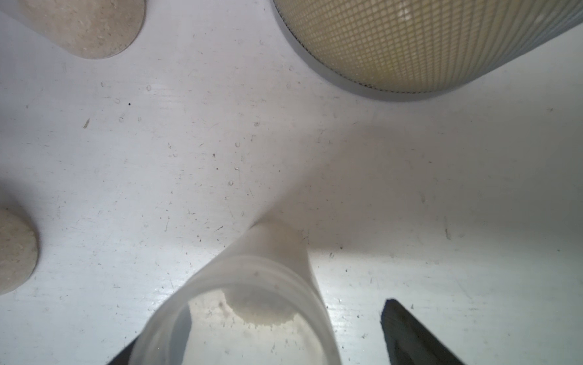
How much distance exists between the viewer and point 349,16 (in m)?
0.114

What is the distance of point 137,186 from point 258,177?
0.097 meters

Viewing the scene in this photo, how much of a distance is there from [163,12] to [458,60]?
0.707 ft

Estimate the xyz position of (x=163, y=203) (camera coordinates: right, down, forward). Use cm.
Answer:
(-10.2, 1.6, 17.3)

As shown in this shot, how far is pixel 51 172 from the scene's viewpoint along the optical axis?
173mm

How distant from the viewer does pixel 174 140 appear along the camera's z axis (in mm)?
176

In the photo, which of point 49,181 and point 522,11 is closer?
point 522,11

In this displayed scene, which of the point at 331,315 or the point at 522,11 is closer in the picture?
the point at 522,11

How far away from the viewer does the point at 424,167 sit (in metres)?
0.178

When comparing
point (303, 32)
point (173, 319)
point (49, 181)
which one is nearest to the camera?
point (173, 319)

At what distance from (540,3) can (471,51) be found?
0.029 m

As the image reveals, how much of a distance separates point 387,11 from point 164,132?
0.548ft

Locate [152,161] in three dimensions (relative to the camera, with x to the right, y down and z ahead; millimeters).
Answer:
(-111, -16, 175)

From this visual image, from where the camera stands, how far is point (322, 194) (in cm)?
17.5

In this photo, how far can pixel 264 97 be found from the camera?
179mm

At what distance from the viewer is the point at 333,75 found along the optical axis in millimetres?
180

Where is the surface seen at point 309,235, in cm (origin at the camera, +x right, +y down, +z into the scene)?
(1.4, 3.8, 17.3)

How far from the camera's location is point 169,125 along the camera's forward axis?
17.7 cm

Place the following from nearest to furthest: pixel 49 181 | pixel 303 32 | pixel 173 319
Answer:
pixel 173 319 → pixel 303 32 → pixel 49 181

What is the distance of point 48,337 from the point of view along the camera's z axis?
0.167 meters

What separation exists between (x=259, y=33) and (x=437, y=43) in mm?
131

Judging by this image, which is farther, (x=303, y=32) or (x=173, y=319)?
(x=303, y=32)

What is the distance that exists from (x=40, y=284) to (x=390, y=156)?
29.2 centimetres
